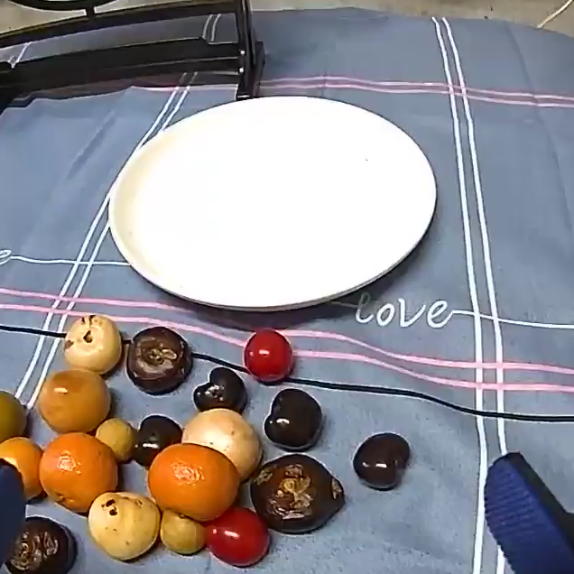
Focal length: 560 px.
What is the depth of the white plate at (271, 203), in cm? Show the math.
Actual size ~ 25.5 cm
Edge pixels: (109, 203), (434, 203)
Size in pixels = 434 - 109 = 325 px
Depth = focal length * actual size / size in pixels = 560 * 25.5 / 325 = 43.9 cm
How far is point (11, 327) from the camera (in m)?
0.404
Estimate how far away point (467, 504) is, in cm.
27.5
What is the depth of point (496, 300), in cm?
35.9
